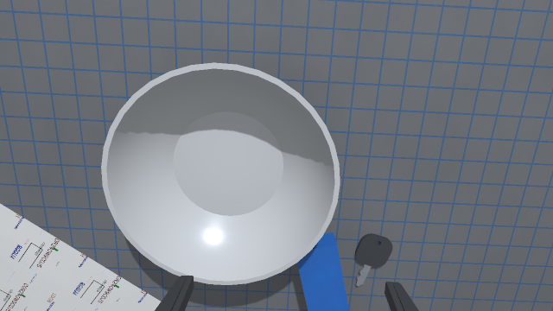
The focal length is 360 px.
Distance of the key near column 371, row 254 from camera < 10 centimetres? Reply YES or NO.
NO

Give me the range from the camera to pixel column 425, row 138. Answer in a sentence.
That's 23.4 centimetres.

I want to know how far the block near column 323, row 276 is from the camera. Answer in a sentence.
It's 24.6 centimetres away.

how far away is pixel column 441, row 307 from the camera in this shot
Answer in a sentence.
Its depth is about 27.5 centimetres.

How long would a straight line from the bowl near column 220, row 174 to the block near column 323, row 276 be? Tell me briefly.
approx 10.0 centimetres

